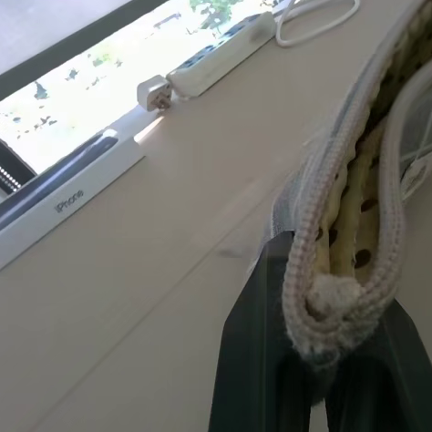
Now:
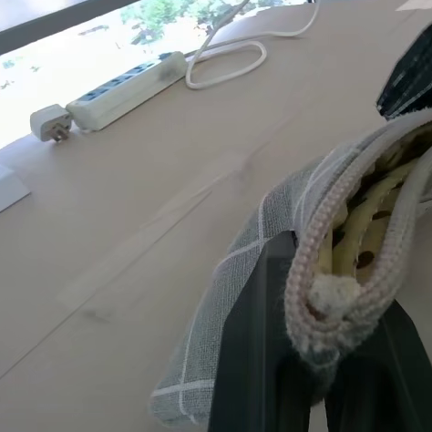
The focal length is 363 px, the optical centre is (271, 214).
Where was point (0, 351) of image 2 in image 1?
[149, 285]
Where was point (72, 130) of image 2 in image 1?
[172, 99]
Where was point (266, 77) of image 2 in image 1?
[363, 25]
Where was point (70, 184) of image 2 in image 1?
[181, 145]
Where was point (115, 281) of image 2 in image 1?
[243, 223]
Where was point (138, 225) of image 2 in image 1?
[256, 173]
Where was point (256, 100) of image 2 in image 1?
[357, 48]
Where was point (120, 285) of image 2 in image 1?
[249, 227]
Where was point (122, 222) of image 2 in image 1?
[239, 173]
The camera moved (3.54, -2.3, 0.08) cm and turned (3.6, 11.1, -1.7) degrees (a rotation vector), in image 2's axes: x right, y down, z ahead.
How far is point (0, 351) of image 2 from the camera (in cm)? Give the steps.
Match in image 1: (149, 285)
Lens distortion: too large to triangulate
Depth by eye ≈ 20.8 cm
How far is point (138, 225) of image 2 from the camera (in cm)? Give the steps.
Match in image 1: (256, 173)
Lens distortion: small
Corrected for the turn = (256, 173) rotated by (-3.6, -11.1, 1.7) degrees = (185, 194)
Parallax in x = 185 − 138 = 47 px
Pixels from centre = 185 − 271 = -86 px
Depth = (focal length × move right − pixels from centre × move ahead) / parallax = (363 × 3.54 − (-86) × 0.08) / 47 = (1285.02 − (-6.88)) / 47 = 1291.9 / 47 = 27.5 cm
